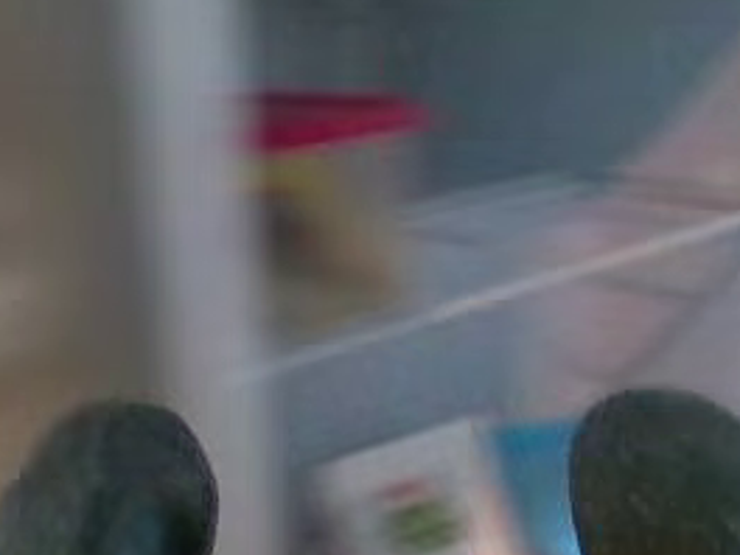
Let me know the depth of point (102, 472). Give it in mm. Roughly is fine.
79 mm
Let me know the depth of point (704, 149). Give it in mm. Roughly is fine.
535 mm
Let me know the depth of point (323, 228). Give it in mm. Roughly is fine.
375 mm
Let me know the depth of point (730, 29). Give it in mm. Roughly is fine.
516 mm
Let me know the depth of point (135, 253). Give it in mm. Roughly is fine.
189 mm
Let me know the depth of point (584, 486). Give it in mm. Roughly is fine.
98 mm
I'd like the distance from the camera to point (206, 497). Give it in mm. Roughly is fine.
95 mm
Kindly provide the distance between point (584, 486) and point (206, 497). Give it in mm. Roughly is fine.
32 mm
